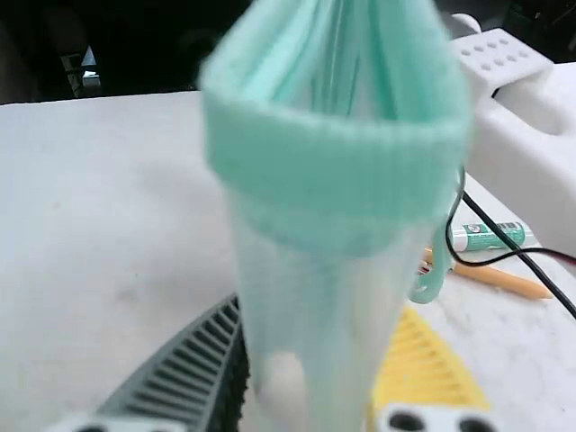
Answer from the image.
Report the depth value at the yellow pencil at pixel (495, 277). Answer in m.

0.290 m

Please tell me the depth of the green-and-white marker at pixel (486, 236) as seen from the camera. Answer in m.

0.308 m

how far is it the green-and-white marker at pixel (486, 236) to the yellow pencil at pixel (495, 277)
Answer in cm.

3.3 cm

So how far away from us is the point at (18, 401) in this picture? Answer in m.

0.222 m

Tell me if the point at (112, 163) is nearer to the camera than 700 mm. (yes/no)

yes

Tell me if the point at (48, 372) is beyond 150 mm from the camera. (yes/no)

yes

